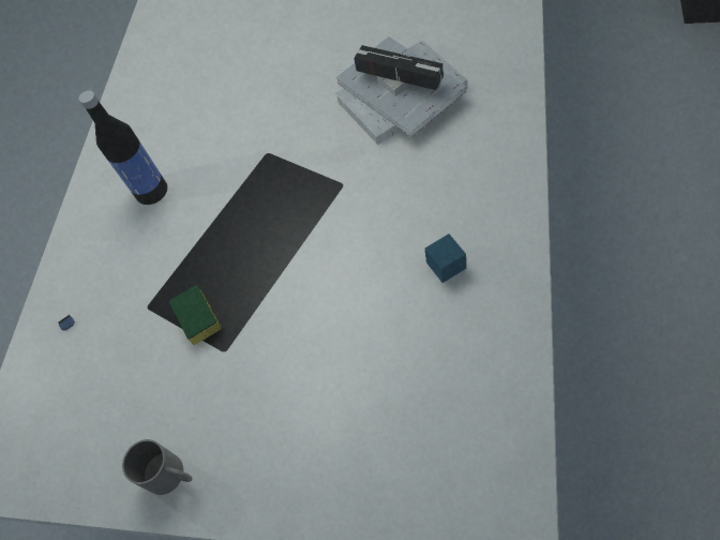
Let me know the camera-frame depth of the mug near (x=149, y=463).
about 122cm
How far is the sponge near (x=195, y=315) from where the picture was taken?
about 132cm
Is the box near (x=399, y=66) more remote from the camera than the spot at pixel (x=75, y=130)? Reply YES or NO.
NO
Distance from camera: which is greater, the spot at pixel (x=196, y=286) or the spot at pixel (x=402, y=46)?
the spot at pixel (x=402, y=46)
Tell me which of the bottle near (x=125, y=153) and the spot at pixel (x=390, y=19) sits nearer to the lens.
the bottle near (x=125, y=153)
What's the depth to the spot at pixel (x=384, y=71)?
about 148cm
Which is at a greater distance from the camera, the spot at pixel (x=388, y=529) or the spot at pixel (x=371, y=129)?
the spot at pixel (x=371, y=129)
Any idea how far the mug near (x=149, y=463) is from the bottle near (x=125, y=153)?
about 60cm
